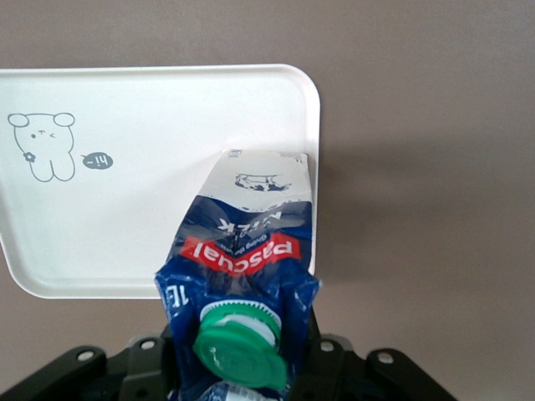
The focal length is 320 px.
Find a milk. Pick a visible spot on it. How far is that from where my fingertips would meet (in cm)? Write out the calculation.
Where the fingertips would meet: pixel (248, 319), depth ≈ 16.4 cm
Milk: pixel (243, 285), depth ≈ 12.1 cm
Ahead = object depth - fingertip depth = 12.1 - 16.4 = -4.3 cm
Right of the fingertips ≈ 0.1 cm
Down from the fingertips ≈ -2.8 cm
Total distance = √(ahead² + right² + down²) = √((-4.3)² + 0.1² + (-2.8)²) = 5.1 cm
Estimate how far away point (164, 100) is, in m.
0.282
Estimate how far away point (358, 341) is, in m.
0.357
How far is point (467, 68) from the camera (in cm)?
27.3
